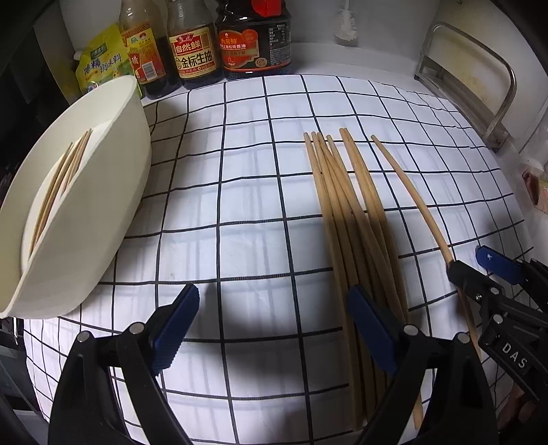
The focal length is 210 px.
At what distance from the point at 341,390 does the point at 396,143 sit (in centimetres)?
22.4

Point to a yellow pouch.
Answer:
(99, 65)

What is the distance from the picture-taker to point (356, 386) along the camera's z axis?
9.6cm

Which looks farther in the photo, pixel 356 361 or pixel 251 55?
pixel 251 55

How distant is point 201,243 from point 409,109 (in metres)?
0.288

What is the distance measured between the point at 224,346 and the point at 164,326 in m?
0.052

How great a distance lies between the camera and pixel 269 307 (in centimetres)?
12.2

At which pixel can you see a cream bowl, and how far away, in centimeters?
[113, 192], 10.7 centimeters

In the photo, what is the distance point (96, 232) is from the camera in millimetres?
100

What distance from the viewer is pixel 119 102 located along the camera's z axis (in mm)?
172

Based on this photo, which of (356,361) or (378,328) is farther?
(356,361)

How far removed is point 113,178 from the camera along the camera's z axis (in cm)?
10.3

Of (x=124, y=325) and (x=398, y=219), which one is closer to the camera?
(x=124, y=325)

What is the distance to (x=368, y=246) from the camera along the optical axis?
0.134 metres

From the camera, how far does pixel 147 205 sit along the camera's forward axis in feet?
0.516

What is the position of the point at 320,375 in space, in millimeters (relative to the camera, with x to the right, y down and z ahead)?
(28, 87, 102)

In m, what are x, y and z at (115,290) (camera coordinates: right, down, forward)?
(-0.124, 0.048, 0.126)

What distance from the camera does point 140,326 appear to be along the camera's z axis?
67 mm

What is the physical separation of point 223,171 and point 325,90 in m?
0.157

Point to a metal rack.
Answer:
(473, 89)
